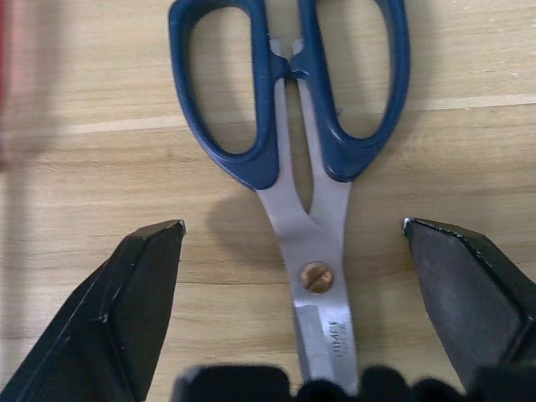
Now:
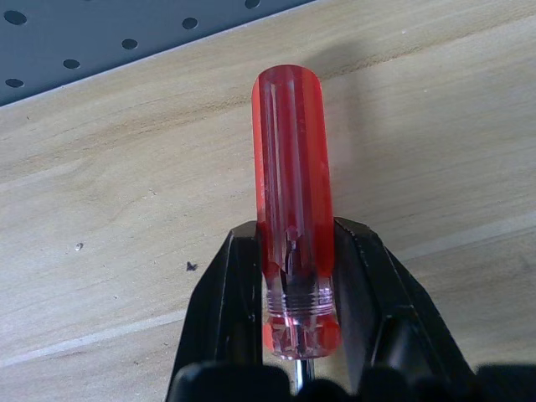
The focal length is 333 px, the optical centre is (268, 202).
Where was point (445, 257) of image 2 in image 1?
[114, 136]
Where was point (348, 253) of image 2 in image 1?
on the gripper
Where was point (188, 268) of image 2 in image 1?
out of view
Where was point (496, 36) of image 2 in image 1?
out of view
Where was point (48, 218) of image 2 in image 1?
out of view
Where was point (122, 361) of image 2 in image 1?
out of view
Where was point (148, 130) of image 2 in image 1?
out of view
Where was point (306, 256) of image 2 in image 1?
out of view
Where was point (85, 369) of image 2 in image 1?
out of view
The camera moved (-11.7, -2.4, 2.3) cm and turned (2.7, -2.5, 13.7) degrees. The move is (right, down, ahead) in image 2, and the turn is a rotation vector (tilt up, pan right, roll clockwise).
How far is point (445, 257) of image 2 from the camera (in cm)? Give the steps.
Match in image 1: (114, 136)
Lens distortion: small
Without the rotation = (114, 136) rotated by (-2.7, 2.5, -13.7) degrees = (123, 189)
Parallax in x = 123 − 445 = -322 px
Pixels from centre = 123 − 268 = -145 px
Depth = (focal length × move right − pixels from centre × move ahead) ÷ parallax = (333 × (-11.7) − (-145) × 2.3) ÷ (-322) = (-3896.1 − (-333.5)) ÷ (-322) = -3562.6 ÷ (-322) = 11.1 cm
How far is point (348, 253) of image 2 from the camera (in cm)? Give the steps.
Match in image 1: it moves with the camera, so can't triangulate
Depth ≈ 8.4 cm
